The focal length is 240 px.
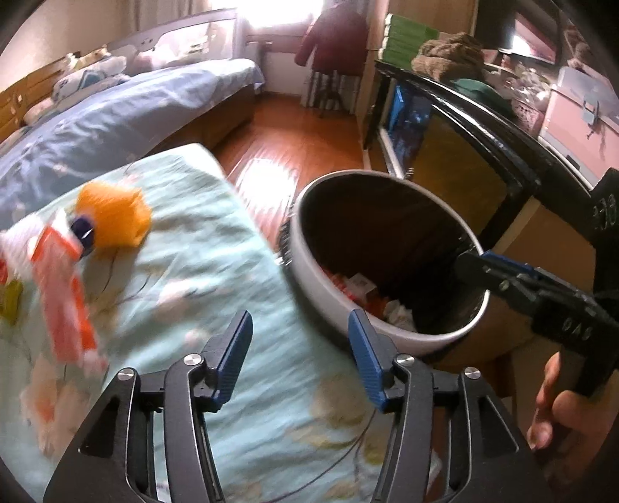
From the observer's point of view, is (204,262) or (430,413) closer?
(430,413)

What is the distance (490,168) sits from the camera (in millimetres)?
241

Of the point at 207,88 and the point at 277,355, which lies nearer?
the point at 277,355

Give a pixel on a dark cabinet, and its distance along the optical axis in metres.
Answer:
(484, 128), 0.237 metres

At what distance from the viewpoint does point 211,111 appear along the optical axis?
987 mm

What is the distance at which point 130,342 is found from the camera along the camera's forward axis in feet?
0.46

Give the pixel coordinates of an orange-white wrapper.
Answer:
(62,286)

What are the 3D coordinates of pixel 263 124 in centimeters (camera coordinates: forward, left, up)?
(163.7, 26.9, 99.7)

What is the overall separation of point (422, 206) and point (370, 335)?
0.746 feet

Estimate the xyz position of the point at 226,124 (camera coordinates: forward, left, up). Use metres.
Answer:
(1.237, 0.427, 0.775)

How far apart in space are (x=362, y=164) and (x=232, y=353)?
1.47 metres

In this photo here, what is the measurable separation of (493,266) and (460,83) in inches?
30.43

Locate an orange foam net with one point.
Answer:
(112,221)

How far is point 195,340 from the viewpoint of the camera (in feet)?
0.50

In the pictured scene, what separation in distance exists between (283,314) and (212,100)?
1.17m

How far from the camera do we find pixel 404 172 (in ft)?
2.23

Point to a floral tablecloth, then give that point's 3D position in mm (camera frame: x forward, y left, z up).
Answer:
(194, 271), at (187, 87, -14)

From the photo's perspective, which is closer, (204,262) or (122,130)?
(204,262)

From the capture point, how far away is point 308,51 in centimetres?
141.2

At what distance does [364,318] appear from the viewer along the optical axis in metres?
0.11

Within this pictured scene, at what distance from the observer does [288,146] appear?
1.41 metres
